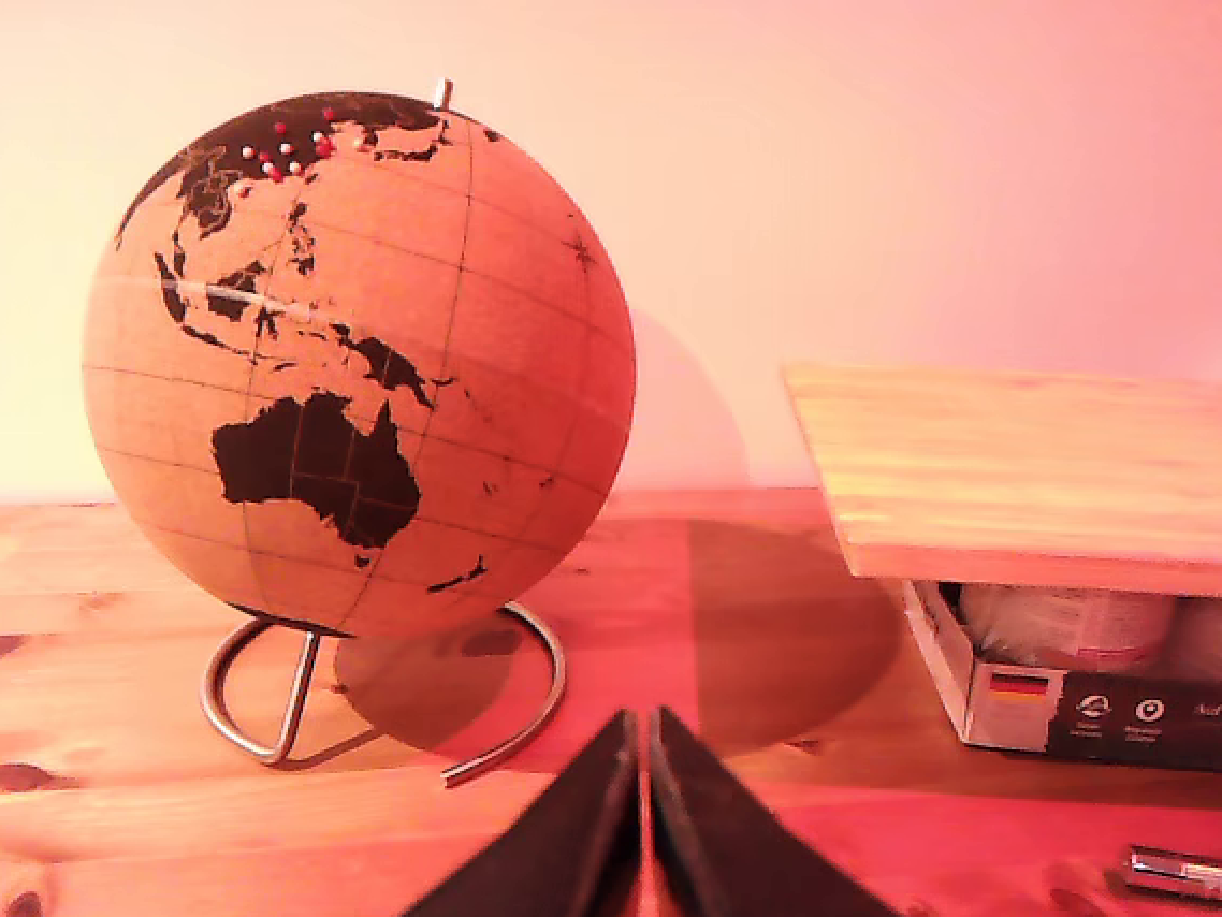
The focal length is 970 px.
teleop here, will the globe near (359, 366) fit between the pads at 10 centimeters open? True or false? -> False.
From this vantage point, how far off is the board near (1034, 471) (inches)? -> 19.1 inches.
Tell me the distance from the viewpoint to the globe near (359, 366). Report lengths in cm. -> 34.7 centimeters.
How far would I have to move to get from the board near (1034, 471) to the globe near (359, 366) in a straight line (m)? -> 0.330 meters.
